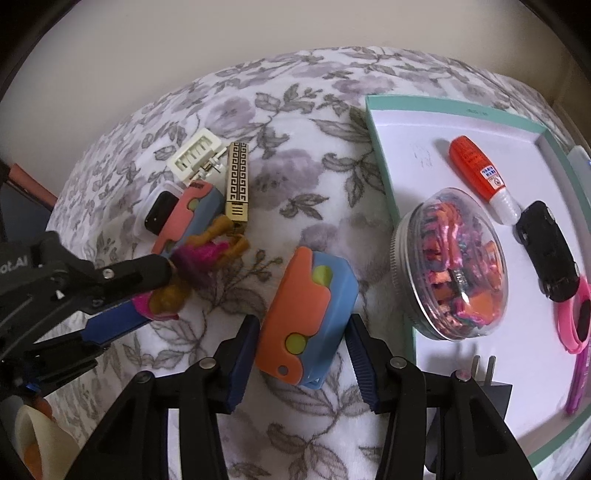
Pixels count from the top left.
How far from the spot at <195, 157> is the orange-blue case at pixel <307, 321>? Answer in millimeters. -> Around 165 millimeters
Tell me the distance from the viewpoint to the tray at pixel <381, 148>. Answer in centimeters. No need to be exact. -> Around 12 centimeters
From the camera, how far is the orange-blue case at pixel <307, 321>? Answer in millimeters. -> Around 109 millimeters
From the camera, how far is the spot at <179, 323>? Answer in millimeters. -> Around 150 millimeters
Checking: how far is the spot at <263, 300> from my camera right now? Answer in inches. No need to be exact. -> Around 6 inches
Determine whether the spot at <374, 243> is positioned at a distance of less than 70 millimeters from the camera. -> No
